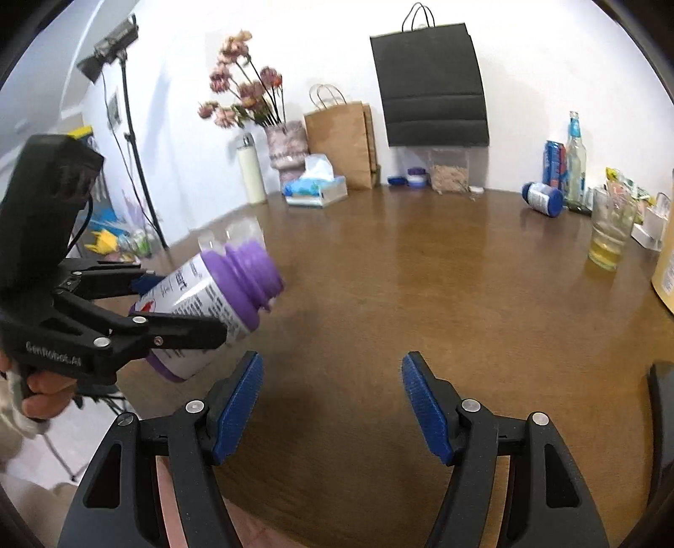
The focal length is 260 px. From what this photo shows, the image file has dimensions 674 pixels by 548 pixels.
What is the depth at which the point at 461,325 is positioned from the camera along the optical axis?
0.21m

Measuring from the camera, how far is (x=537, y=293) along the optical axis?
0.22 m

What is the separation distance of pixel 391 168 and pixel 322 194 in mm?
277

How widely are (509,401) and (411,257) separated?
0.732 feet

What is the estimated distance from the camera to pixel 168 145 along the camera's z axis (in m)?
1.06

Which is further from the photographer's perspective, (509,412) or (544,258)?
(544,258)

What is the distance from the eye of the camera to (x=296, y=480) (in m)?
0.12

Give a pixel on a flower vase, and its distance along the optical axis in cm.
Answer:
[286,143], 68.6 cm

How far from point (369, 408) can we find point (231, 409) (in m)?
0.11

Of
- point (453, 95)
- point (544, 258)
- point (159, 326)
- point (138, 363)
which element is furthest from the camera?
point (453, 95)

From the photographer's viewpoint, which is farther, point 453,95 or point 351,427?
point 453,95

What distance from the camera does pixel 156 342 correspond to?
0.321 feet

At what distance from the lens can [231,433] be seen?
7.3cm

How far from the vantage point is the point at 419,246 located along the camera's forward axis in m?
0.34

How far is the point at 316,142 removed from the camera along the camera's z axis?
710mm

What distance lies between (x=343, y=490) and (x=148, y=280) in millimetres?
188

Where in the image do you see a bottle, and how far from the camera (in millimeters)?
[240,229], 246 millimeters

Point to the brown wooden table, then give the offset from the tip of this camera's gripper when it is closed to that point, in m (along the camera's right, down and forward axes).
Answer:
[421, 295], offset (0.089, -0.027, 0.125)

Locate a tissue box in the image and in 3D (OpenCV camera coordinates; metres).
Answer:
[316, 189], at (-0.039, -0.223, 0.573)

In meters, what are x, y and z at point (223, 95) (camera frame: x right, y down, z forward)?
(-0.446, -0.776, 0.773)

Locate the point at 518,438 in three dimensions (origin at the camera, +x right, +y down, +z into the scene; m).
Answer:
(0.059, 0.048, 0.055)
